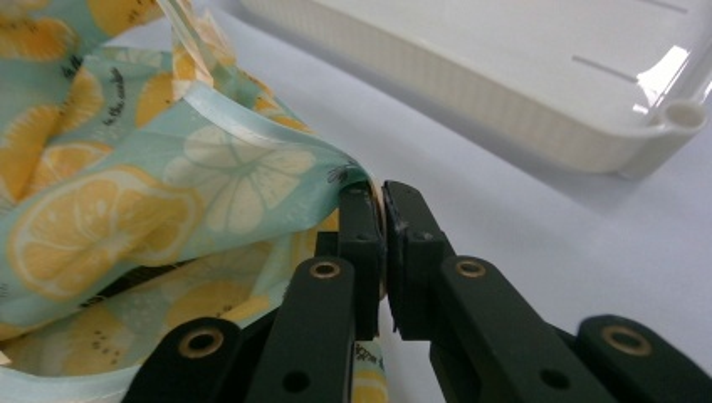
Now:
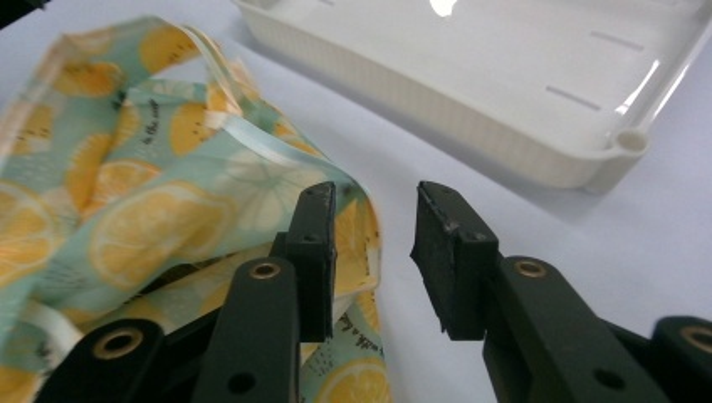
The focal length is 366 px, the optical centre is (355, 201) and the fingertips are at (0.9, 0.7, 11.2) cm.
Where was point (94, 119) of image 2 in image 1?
[39, 88]
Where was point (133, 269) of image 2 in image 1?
[69, 275]
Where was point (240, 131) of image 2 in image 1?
[203, 101]
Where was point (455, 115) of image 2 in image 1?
[468, 87]
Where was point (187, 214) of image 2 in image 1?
[133, 207]
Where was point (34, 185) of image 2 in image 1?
out of view
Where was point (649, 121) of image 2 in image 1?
[704, 92]
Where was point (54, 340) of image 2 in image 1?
out of view
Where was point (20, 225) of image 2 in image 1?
out of view
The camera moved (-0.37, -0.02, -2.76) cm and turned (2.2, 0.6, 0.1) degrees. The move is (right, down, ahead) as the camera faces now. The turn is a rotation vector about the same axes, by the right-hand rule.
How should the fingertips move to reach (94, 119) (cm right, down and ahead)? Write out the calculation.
Same point in image 1: (39, 88)
Lens distortion: small
Without the rotation = (39, 88) rotated by (-2.2, -0.6, -0.1) degrees = (36, 103)
Shift in x = 36 − 94 = -58 px
Pixels from centre = 36 − 355 = -319 px
Depth = (focal length × move right − pixels from centre × move ahead) ÷ shift = (366 × (-0.37) − (-319) × (-2.76)) ÷ (-58) = (-135.42 − 880.44) ÷ (-58) = -1015.86 ÷ (-58) = 17.5 cm
Right of the camera ≈ -12.6 cm
Down from the camera ≈ -4.0 cm
From the fingertips = (right, down, depth) − fingertips = (-12.6, -4.0, 17.5) − (0.9, 0.7, 11.2) = (-13.5, -4.7, 6.3) cm
If I closed now, would that point be between the fingertips? no
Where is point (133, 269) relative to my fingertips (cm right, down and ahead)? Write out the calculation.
Same point in image 1: (69, 275)
Lens distortion: small
Without the rotation = (69, 275) rotated by (-2.2, -0.6, -0.1) degrees = (60, 291)
Shift in x = 60 − 133 = -73 px
Pixels from centre = 60 − 355 = -295 px
Depth = (focal length × move right − pixels from centre × move ahead) ÷ shift = (366 × (-0.37) − (-295) × (-2.76)) ÷ (-73) = (-135.42 − 814.2) ÷ (-73) = -949.62 ÷ (-73) = 13.0 cm
Right of the camera = (x − centre x) × depth ÷ focal length = (133 − 355) × 13.0 ÷ 366 = -7.9 cm
Down from the camera = (y − centre y) × depth ÷ focal length = (269 − 201) × 13.0 ÷ 366 = 2.4 cm
From the fingertips = (right, down, depth) − fingertips = (-7.9, 2.4, 13.0) − (0.9, 0.7, 11.2) = (-8.8, 1.7, 1.8) cm
If I closed now, would that point be between the fingertips? no
